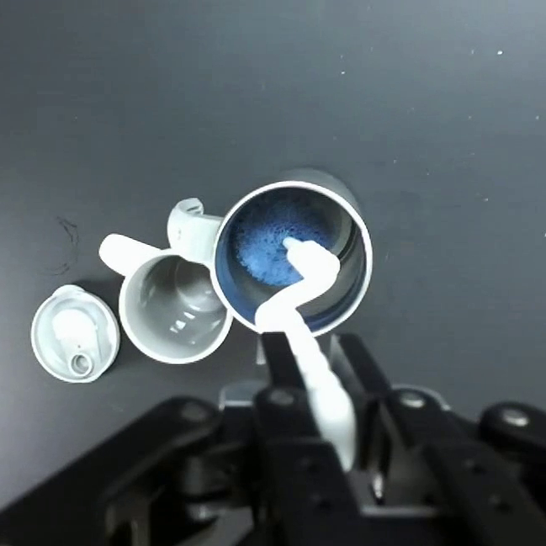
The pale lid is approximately 3.5 inches in width.
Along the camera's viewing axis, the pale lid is 23.4 inches out.
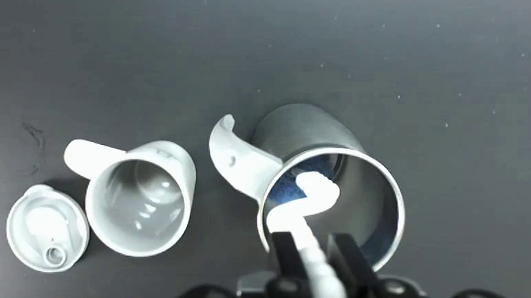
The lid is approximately 3.5 inches in width.
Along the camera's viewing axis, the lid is 21.3 inches out.
